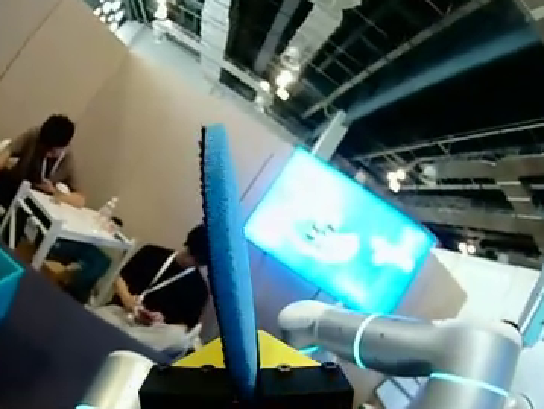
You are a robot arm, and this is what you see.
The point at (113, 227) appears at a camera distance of 1.77 m.
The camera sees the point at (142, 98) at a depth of 2.15 m.
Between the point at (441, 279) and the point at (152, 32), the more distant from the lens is the point at (152, 32).
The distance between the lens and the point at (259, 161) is 2.25 m.
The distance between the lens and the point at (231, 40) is 6.86 m.
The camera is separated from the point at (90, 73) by 2.00 m.
